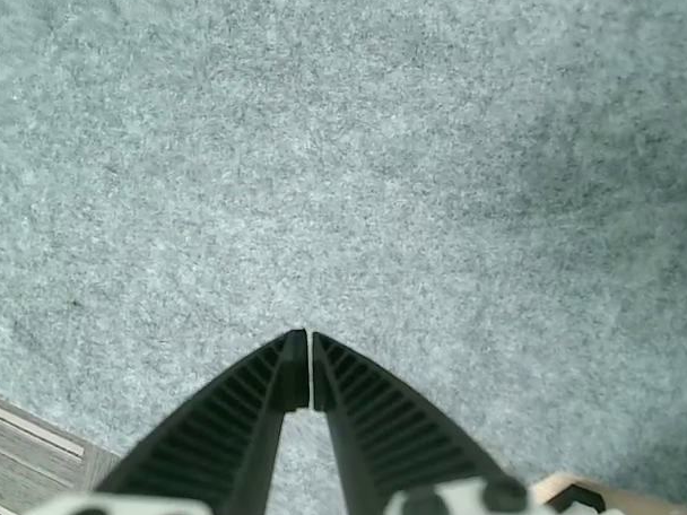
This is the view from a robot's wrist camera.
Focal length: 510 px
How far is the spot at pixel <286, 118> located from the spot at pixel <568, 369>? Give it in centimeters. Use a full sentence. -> Between the spot at pixel <286, 118> and the spot at pixel <568, 369>, the distance is 15.5 centimeters.
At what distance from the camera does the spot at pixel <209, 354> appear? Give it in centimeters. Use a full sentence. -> The spot at pixel <209, 354> lies at roughly 22.3 centimeters from the camera.
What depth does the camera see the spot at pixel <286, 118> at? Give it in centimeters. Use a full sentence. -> The range from the camera to the spot at pixel <286, 118> is 21.8 centimeters.
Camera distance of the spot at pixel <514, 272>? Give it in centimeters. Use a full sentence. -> Relative to the camera, the spot at pixel <514, 272> sits at a depth of 21.1 centimeters.
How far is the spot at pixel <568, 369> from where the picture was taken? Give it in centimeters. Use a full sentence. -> The depth of the spot at pixel <568, 369> is 21.1 centimeters.
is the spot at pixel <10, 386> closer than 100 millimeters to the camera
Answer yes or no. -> no
